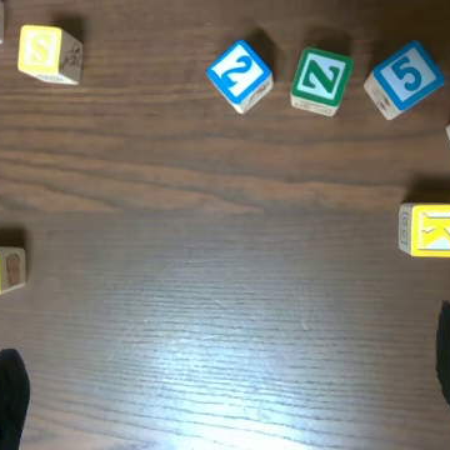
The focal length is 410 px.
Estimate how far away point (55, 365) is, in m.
0.318
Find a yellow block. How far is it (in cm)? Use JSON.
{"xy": [41, 38], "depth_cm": 26.6}
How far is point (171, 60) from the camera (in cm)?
28.4
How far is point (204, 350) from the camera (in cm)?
29.6
